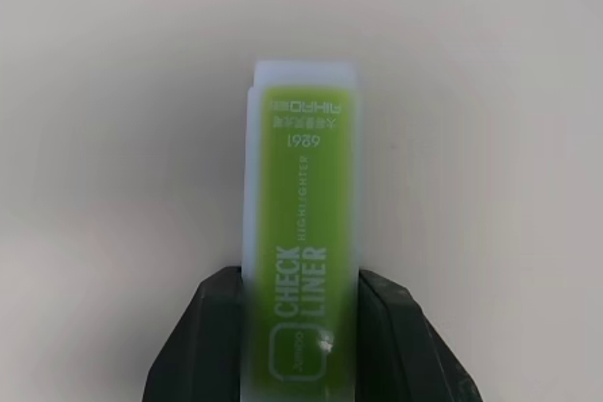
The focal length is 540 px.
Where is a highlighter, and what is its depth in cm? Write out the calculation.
Position in the image: (302, 239)
Endpoints: (244, 280), (356, 280)
Size in the image = 356 - 244 = 112 px
Actual size: about 2.2 cm
Depth = focal length * actual size / size in the image = 540 * 2.2 / 112 = 10.6 cm
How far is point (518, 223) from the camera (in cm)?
11.9
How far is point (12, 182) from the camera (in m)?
0.121
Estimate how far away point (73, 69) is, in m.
0.123
